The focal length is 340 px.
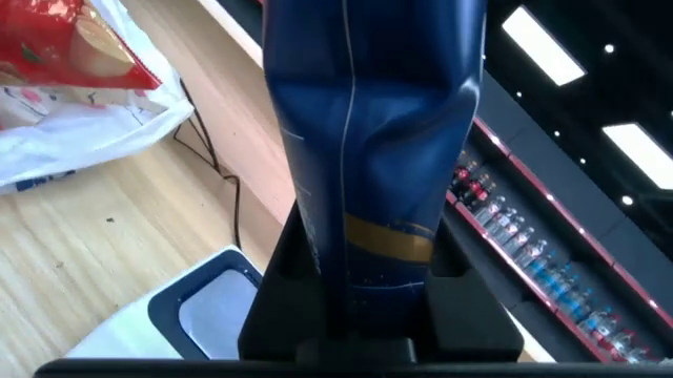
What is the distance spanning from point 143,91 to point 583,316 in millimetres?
2151

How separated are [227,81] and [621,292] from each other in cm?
213.7

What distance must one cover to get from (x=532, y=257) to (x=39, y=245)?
209.5cm

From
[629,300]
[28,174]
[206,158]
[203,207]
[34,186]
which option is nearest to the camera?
[28,174]

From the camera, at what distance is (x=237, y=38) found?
464 millimetres

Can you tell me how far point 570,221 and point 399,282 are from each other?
2.153 m

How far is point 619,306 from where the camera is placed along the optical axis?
174.3 centimetres

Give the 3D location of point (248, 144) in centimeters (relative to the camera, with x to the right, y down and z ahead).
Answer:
(-14.0, -7.1, 55.7)

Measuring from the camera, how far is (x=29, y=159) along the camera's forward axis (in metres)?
0.200

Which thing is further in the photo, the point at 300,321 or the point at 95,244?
the point at 95,244

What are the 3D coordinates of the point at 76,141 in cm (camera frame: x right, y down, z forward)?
(-17.4, -3.2, 23.1)

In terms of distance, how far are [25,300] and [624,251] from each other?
2.418 metres

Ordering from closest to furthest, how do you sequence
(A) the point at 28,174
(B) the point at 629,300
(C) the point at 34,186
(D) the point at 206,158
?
(A) the point at 28,174 < (C) the point at 34,186 < (D) the point at 206,158 < (B) the point at 629,300

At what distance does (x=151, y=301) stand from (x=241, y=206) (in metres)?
0.324

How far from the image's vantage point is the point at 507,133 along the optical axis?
2080 millimetres

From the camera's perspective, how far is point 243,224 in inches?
17.69

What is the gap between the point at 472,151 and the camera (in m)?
2.042

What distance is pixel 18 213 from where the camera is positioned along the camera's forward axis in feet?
0.695

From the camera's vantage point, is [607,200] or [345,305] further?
[607,200]

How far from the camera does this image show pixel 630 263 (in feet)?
6.084

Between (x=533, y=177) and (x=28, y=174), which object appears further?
(x=533, y=177)

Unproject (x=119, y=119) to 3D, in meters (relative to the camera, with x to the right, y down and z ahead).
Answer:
(-0.170, -0.055, 0.271)

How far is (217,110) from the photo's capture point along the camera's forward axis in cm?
55.9
